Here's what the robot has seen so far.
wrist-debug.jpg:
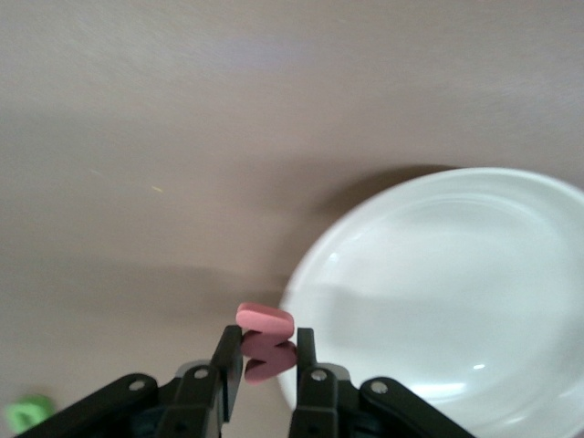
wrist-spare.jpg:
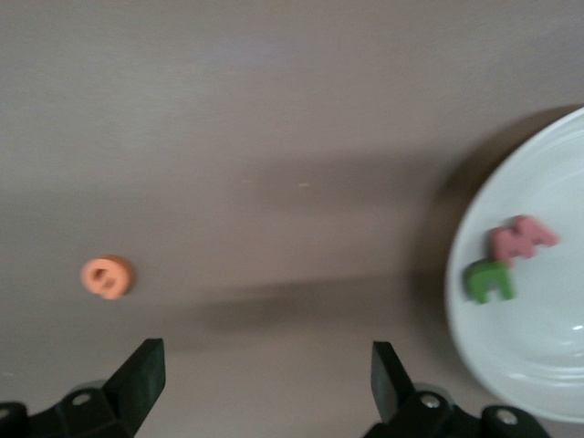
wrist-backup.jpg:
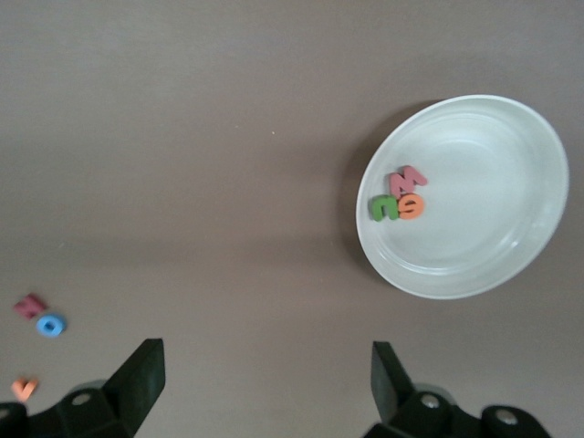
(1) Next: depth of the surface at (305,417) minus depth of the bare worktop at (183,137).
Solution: ~12.2 cm
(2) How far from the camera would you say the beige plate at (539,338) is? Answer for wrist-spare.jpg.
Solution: ~22.7 cm
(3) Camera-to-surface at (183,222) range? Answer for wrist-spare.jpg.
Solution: ~21.4 cm
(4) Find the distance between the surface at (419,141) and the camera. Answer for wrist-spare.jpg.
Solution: ~20.2 cm
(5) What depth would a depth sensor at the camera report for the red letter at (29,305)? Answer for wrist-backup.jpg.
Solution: ~36.7 cm
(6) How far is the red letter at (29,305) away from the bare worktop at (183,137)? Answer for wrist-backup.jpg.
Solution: ~24.5 cm
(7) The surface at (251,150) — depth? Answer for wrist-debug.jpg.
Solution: ~18.9 cm
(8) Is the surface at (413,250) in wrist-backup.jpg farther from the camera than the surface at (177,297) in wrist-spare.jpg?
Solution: yes
